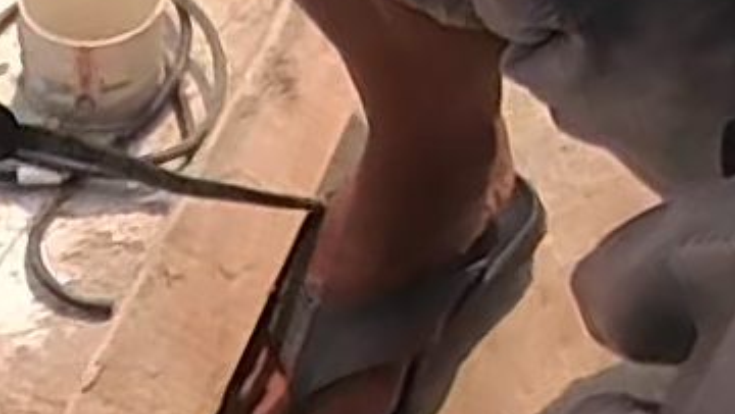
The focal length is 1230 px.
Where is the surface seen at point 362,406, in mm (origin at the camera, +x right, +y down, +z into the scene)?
(-2, 89, 549)

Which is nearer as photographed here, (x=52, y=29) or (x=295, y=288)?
(x=295, y=288)

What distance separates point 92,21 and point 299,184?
147 millimetres

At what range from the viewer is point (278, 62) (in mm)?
598

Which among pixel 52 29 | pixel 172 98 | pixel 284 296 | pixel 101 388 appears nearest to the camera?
pixel 101 388

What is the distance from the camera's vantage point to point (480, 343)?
62.4 centimetres

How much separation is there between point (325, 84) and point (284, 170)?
0.194 ft

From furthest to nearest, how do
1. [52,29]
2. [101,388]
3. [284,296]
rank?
[52,29] → [284,296] → [101,388]

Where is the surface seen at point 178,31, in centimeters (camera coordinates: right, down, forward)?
(-10.8, -10.0, 70.4)

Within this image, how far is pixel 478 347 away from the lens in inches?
24.50

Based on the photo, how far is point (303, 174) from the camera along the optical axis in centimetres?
59.1

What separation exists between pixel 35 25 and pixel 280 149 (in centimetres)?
15.1

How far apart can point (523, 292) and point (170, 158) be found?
0.649 feet

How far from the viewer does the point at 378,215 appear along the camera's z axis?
552 millimetres

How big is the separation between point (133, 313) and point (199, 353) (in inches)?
1.30

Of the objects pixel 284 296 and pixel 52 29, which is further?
pixel 52 29

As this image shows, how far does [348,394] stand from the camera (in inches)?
21.33

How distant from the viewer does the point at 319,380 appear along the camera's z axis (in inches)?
21.23

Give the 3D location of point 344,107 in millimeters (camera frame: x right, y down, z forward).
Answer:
(-12, -49, 619)

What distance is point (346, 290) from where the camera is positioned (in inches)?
21.58

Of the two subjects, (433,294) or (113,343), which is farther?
(433,294)

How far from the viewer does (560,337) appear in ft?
2.116

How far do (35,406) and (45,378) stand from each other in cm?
1.8
